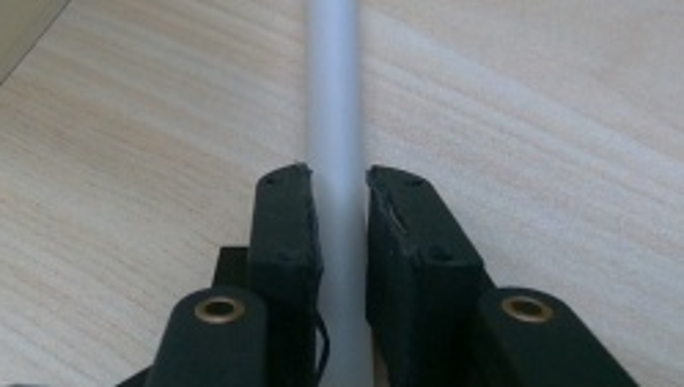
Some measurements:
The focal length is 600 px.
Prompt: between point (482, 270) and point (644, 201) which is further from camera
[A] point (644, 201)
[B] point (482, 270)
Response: [A]

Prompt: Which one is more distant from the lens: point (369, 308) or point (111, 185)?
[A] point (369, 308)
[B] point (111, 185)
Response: [B]

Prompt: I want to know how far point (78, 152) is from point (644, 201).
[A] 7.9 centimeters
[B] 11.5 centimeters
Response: [B]

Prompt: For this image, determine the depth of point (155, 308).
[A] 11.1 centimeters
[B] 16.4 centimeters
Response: [A]

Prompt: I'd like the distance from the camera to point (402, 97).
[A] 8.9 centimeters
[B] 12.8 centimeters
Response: [B]

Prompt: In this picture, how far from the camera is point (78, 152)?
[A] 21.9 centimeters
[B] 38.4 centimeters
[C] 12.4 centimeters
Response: [C]

